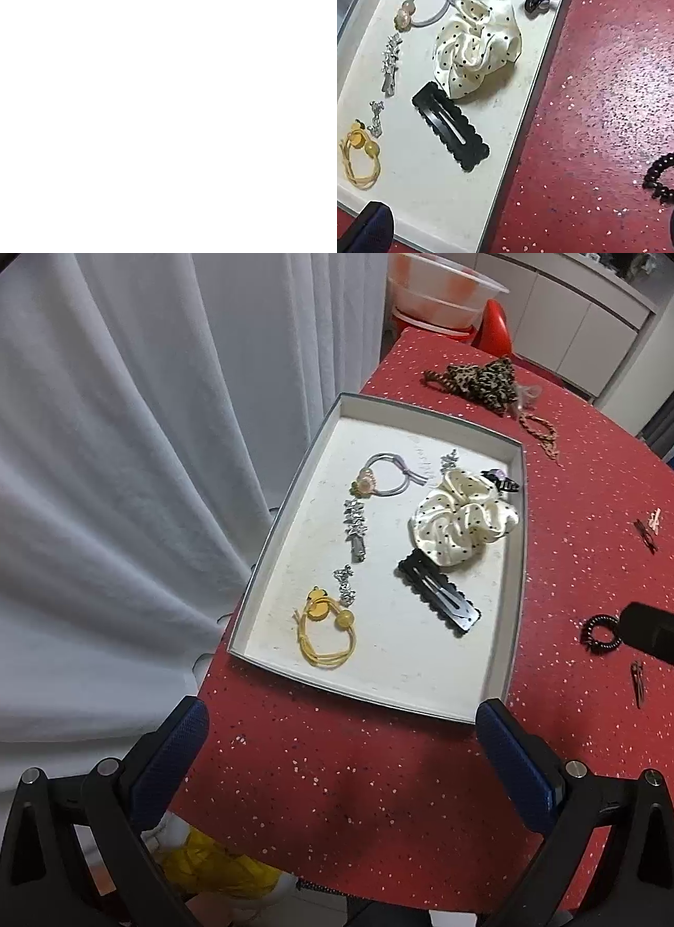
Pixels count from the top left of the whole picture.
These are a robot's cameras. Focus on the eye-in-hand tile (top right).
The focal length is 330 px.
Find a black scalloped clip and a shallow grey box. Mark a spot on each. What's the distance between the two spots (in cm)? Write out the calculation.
Black scalloped clip: pixel (451, 126), depth ≈ 26.8 cm
Shallow grey box: pixel (540, 67), depth ≈ 24.3 cm
Difference in the image plane ≈ 8.6 cm
Depth difference = 26.8 − 24.3 = 2.5 cm
Straight-line distance = √(difference in the image plane² + depth difference²) = √(8.6² + 2.5²) = 9.0 cm
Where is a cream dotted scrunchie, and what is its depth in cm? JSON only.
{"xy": [478, 51], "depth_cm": 22.0}
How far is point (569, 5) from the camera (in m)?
0.281
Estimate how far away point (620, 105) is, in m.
0.260
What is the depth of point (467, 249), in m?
0.251
